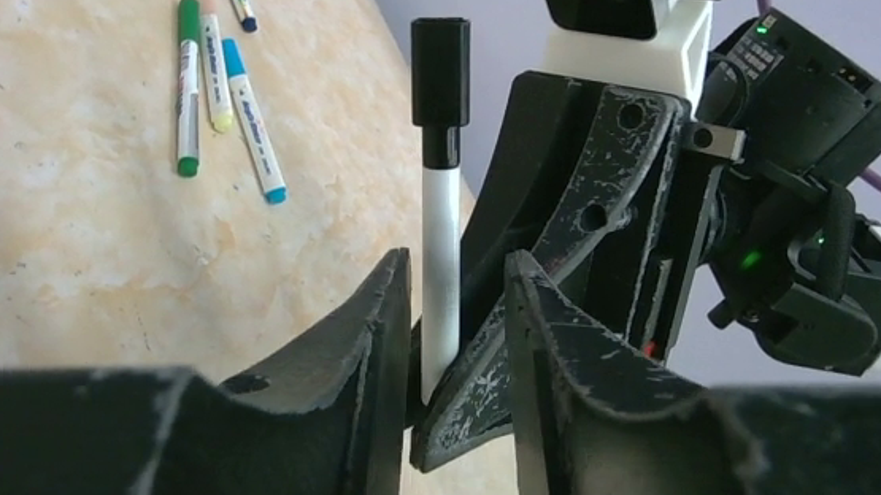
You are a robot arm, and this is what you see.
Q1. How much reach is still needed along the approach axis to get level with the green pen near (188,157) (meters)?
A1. Around 0.142 m forward.

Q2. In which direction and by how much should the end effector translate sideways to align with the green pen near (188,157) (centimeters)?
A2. About 14.6 cm to the left, I think.

